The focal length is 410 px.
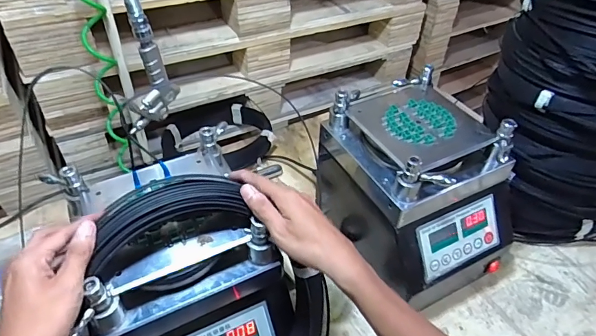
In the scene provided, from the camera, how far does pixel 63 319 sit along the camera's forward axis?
352 millimetres

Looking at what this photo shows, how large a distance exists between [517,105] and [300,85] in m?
0.718

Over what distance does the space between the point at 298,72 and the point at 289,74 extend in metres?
0.027

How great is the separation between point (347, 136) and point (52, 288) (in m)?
0.450

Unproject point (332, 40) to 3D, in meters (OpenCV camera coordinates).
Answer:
(0.110, -0.412, 1.311)

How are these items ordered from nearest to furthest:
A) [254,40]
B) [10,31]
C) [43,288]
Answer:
[43,288] < [10,31] < [254,40]

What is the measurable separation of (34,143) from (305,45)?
770mm

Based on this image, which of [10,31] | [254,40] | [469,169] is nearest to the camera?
[469,169]

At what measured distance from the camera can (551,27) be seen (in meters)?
0.607

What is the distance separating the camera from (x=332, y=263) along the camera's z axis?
400 millimetres

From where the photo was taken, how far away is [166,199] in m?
0.433

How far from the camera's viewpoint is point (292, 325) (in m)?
0.516

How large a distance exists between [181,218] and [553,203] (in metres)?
0.664

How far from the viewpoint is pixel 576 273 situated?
0.764m

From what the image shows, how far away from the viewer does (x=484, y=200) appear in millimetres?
638

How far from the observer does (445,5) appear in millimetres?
1191

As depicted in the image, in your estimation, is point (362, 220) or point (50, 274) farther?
point (362, 220)

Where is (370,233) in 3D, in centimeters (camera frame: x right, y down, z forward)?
(13.6, 12.3, 76.3)

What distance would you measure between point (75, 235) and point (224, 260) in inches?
6.20

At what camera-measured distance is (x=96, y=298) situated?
39.1 cm

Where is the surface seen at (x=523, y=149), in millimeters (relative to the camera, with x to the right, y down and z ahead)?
(402, -33, 725)

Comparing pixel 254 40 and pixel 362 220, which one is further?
pixel 254 40

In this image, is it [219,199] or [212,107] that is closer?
[219,199]
